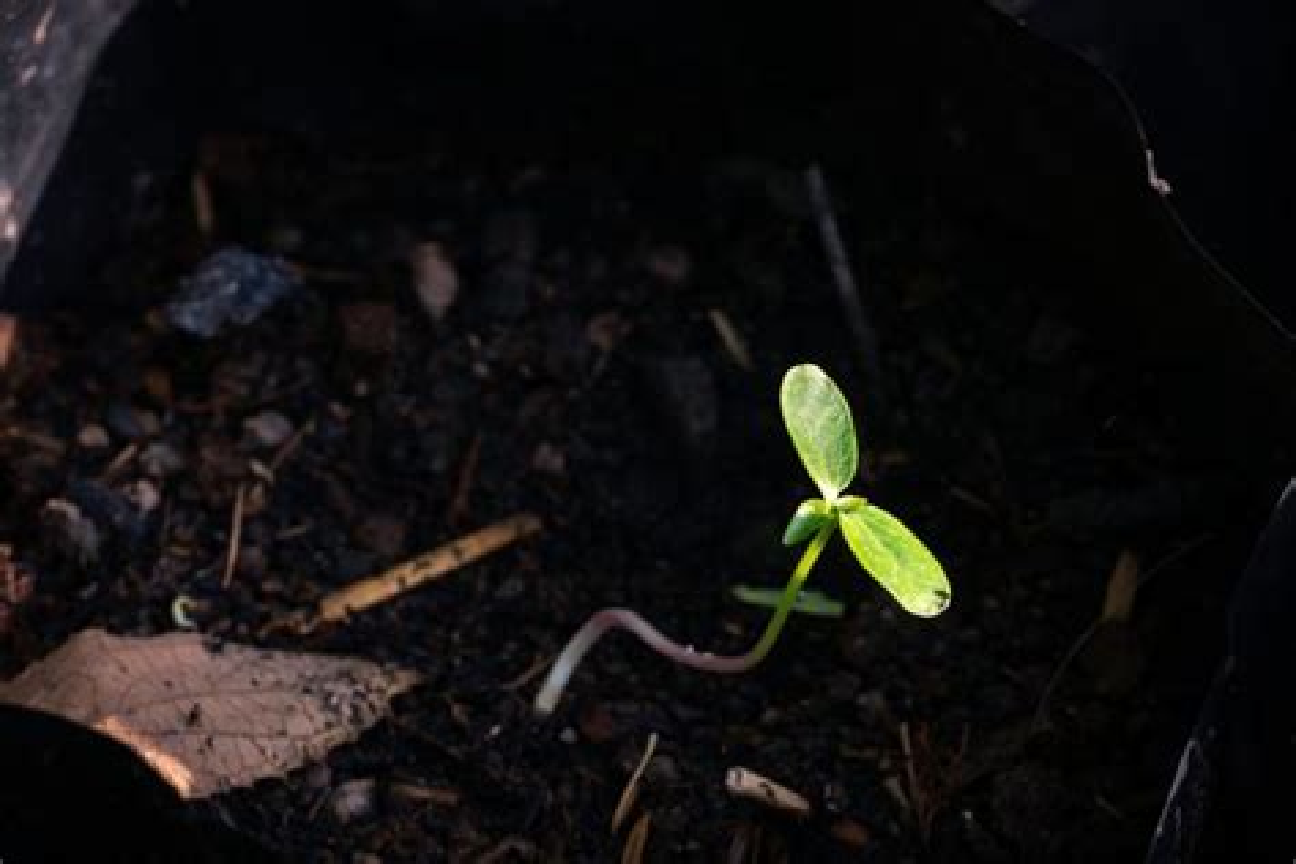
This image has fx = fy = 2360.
Query: When you look at this picture and think about how far things are from the camera, which would you say is nearer, the point at (898, 430) or the green sprout at (810, 529)?
Result: green sprout at (810, 529)
Query: When you look at this picture and think about how far things are from the camera, which would you say is nearer, the tiny rock fragment at (228, 291) or the green leaf at (818, 427)?
Result: green leaf
Query: When you look at this picture and think about how far things are from the camera, which would you say is nearer, the wood chip at (632, 786) or the point at (307, 252)?
Result: wood chip at (632, 786)
Query: how far apart the point at (728, 203) and the wood chip at (632, 786)
(in centimeters)
Result: 10.9
